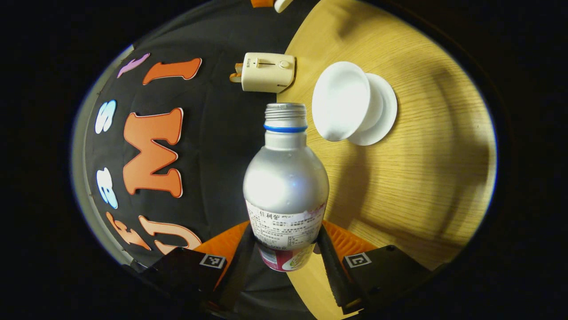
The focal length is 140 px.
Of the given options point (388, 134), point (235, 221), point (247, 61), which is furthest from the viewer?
point (235, 221)

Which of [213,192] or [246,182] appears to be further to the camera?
[213,192]

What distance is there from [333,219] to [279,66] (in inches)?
18.61

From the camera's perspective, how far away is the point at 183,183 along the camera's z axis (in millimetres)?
455

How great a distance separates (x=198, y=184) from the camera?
0.480 m

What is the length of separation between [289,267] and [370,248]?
0.088 metres

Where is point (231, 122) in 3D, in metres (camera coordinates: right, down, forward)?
(-0.203, -0.174, 0.516)

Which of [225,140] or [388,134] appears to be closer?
[388,134]

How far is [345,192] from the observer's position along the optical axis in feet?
0.613

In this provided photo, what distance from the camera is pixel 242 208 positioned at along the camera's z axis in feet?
1.774

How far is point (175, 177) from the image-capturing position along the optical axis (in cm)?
44.3

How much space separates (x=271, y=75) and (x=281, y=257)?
480 mm

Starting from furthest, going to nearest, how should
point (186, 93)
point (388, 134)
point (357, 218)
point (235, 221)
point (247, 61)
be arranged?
point (235, 221), point (186, 93), point (247, 61), point (357, 218), point (388, 134)

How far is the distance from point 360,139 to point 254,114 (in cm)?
47.7

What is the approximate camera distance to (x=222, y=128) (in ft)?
1.684

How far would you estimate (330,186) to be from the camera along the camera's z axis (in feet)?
0.731

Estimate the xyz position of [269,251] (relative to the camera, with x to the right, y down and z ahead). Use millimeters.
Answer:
(-12, 90, 102)

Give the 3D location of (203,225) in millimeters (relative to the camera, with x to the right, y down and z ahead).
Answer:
(-338, 305, 473)

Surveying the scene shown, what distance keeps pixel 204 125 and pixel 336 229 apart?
22.52 inches

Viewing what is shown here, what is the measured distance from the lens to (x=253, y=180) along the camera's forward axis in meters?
0.087

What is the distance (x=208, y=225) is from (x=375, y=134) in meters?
0.640

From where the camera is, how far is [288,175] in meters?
0.080

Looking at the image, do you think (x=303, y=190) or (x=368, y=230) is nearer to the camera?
(x=303, y=190)
